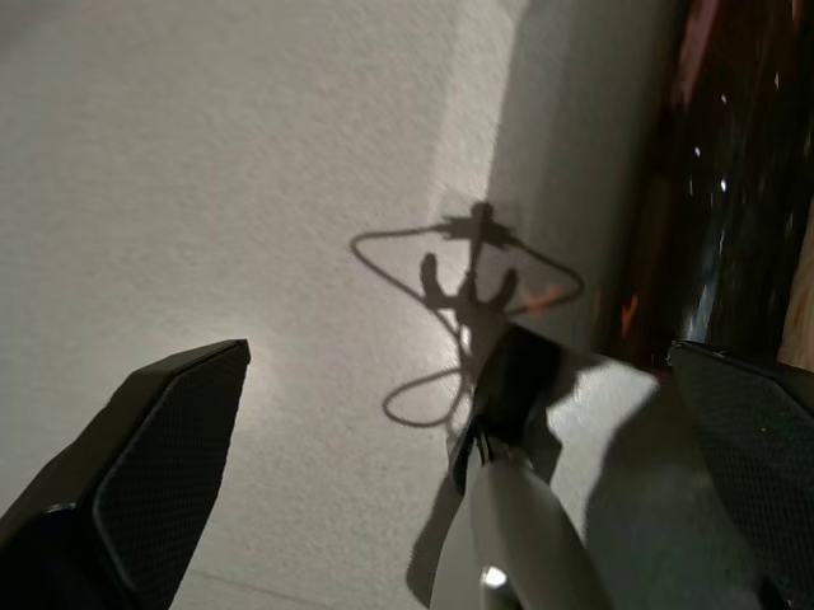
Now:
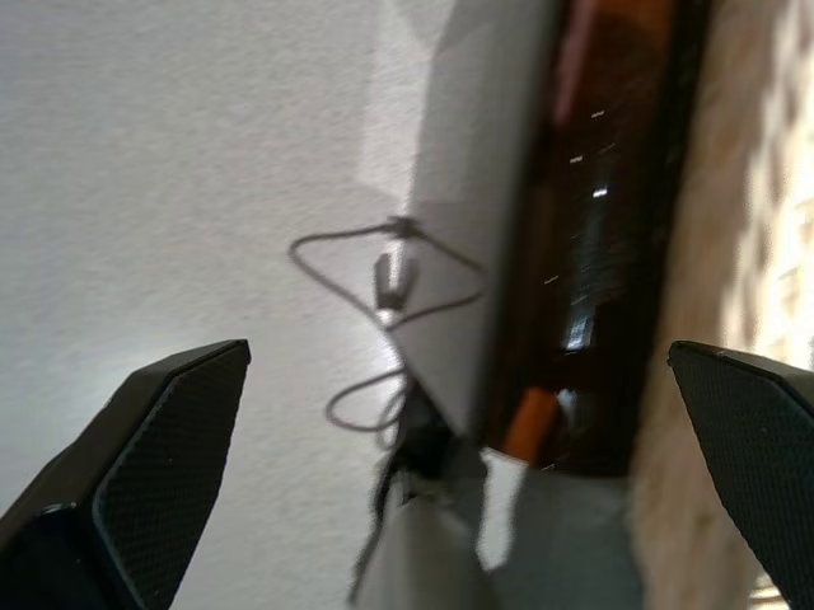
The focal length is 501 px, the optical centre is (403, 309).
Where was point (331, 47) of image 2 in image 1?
[415, 20]
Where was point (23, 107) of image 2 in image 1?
[131, 90]
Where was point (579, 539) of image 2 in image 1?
[662, 520]
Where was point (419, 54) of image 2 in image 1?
[502, 23]
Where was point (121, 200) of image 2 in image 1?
[214, 174]
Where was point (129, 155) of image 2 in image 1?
[222, 132]
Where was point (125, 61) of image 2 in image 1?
[220, 43]
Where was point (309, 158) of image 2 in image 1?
[392, 130]
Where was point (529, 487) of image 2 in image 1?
[610, 465]
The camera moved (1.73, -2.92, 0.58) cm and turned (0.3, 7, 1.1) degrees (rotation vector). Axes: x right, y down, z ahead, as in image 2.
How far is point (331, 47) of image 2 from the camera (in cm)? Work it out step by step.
Match in image 1: (415, 20)
Lens distortion: small
With the camera's turn undone = (415, 20) rotated by (-0.3, -7, -1.1) degrees = (348, 22)
Disparity in y = 22 − 47 = -25 px
Pixels from centre = 22 − 309 = -287 px
Depth = (focal length × move down − pixels from centre × move ahead) / disparity = (501 × (-2.92) − (-287) × 0.58) / (-25) = (-1462.92 − (-166.46)) / (-25) = -1296.46 / (-25) = 51.9 cm
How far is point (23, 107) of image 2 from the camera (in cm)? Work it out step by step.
Match in image 1: (131, 90)
Lens distortion: small
With the camera's turn undone = (131, 90) rotated by (-0.3, -7, -1.1) degrees = (42, 82)
Disparity in y = 82 − 107 = -25 px
Pixels from centre = 82 − 309 = -227 px
Depth = (focal length × move down − pixels from centre × move ahead) / disparity = (501 × (-2.92) − (-227) × 0.58) / (-25) = (-1462.92 − (-131.66)) / (-25) = -1331.26 / (-25) = 53.3 cm
